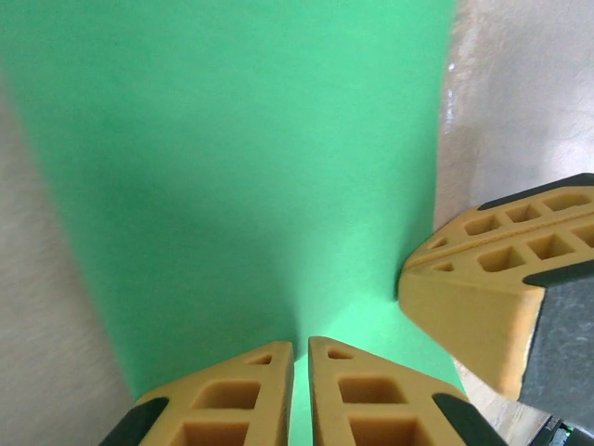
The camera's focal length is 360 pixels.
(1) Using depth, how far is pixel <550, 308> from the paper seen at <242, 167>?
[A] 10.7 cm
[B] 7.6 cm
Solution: B
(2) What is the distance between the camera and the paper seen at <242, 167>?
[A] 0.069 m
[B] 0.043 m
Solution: A
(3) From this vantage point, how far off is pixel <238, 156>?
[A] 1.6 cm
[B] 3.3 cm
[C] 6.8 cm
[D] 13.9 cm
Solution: C
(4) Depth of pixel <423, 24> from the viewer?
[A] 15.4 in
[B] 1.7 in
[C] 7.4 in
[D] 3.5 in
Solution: D
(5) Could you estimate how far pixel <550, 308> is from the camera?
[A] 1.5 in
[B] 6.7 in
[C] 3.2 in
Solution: C
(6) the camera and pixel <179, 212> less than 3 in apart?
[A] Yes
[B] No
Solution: A
